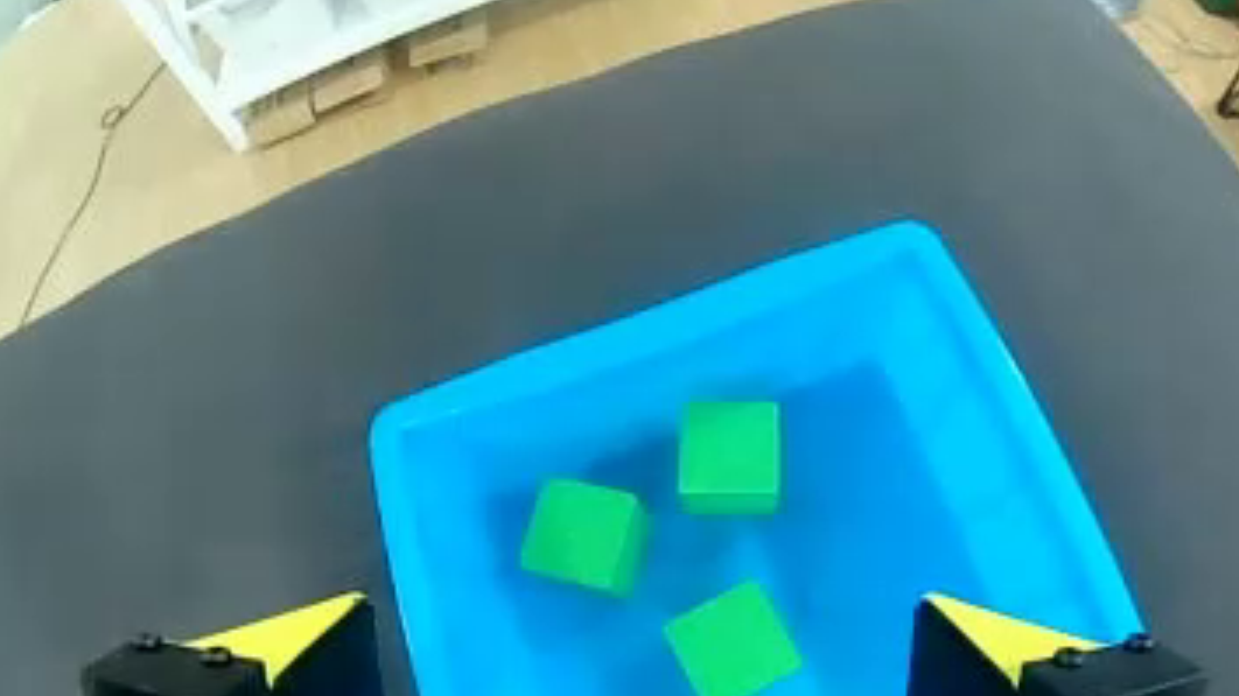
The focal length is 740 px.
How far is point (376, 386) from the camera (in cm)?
28.2
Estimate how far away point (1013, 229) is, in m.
0.28
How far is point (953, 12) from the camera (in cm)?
34.2
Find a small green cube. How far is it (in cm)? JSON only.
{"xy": [729, 442], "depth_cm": 21.7}
